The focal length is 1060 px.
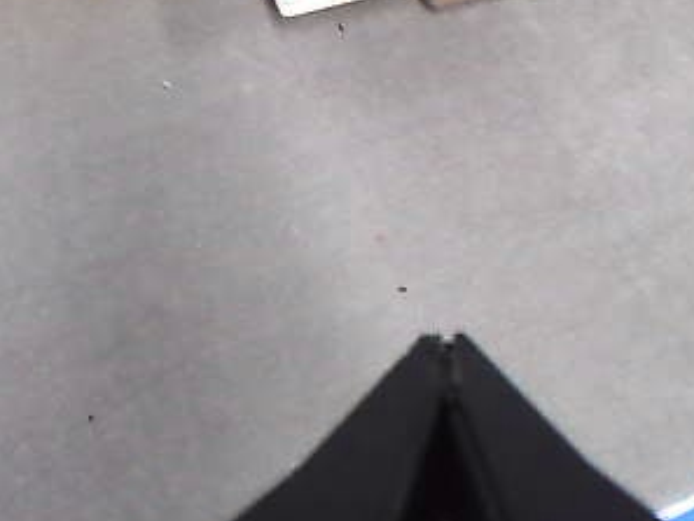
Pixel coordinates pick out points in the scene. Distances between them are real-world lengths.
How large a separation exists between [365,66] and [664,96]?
145 millimetres

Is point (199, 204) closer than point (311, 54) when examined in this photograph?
Yes

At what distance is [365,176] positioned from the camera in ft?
1.55

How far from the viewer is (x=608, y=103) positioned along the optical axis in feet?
1.61

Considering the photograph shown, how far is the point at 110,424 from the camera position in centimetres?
42.8

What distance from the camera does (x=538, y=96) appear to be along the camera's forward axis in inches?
19.33

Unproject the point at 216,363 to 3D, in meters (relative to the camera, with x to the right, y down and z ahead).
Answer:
(-0.052, 0.041, 0.438)

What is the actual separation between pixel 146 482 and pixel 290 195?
0.429ft

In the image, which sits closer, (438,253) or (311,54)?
(438,253)

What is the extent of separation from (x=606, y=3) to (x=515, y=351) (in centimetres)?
19.0

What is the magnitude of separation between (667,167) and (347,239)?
15.3 centimetres

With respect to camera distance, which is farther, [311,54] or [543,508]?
[311,54]

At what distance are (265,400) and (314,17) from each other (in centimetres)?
18.5

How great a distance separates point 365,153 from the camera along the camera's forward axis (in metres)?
0.48

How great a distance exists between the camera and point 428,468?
10.7 centimetres

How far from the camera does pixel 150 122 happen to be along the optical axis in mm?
476

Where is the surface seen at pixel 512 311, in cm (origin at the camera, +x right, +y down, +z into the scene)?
(7.1, 2.2, 45.1)

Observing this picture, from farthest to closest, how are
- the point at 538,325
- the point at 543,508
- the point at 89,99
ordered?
the point at 89,99 → the point at 538,325 → the point at 543,508

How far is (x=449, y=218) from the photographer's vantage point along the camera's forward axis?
0.47 meters

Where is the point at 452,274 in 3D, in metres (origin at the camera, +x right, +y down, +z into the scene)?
(0.045, 0.006, 0.456)

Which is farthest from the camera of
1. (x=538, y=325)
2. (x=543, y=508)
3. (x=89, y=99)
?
(x=89, y=99)

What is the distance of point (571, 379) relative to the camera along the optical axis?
17.38 inches

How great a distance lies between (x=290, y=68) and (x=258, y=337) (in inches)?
5.09
